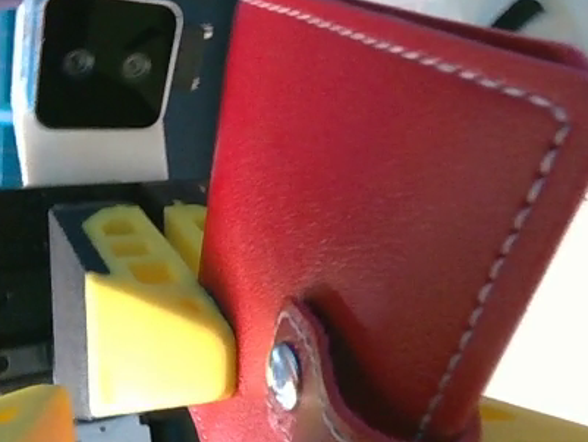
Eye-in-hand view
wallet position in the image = (389, 207)
